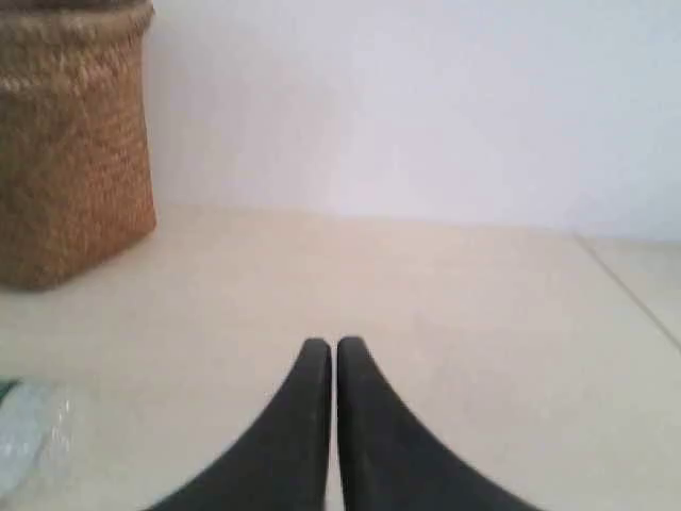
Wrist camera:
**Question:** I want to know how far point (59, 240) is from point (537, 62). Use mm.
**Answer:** 543 millimetres

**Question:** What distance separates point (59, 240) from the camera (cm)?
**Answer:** 48.4 centimetres

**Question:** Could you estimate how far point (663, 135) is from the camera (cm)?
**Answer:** 66.0 centimetres

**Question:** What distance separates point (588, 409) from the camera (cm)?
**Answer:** 41.4 centimetres

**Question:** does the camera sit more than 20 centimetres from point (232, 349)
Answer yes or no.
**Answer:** Yes

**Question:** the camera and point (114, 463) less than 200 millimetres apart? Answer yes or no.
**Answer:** No

